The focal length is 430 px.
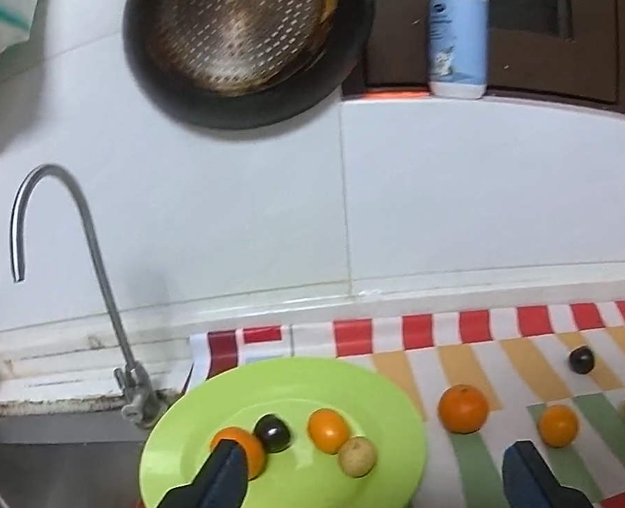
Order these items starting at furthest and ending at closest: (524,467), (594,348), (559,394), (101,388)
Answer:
(101,388) → (594,348) → (559,394) → (524,467)

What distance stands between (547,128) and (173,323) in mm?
454

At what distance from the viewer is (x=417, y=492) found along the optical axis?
253mm

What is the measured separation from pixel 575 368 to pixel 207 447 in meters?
0.348

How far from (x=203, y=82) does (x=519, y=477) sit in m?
0.359

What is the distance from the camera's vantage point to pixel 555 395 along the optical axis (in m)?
0.323

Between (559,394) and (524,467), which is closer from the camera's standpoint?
(524,467)

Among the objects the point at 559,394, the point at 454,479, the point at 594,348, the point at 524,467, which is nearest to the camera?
the point at 524,467

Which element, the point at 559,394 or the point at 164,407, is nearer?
the point at 559,394

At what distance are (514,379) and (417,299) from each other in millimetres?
135

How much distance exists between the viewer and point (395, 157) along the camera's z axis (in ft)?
1.335

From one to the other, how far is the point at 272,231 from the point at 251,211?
0.030 metres

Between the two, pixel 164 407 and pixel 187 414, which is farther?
pixel 164 407

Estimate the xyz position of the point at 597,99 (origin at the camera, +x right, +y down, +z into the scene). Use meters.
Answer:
(0.355, -0.224, 0.443)

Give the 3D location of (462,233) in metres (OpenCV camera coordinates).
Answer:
(0.158, -0.025, 0.436)

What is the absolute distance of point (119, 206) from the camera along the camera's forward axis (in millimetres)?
416

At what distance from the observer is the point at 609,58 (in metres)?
0.420

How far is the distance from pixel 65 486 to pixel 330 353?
0.304 m

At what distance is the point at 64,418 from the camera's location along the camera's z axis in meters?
0.398

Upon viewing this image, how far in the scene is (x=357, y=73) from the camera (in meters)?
0.439

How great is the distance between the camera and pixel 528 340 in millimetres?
412

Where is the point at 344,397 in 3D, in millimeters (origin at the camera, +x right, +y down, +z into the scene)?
(25, 120, 345)

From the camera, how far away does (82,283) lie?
0.444 m
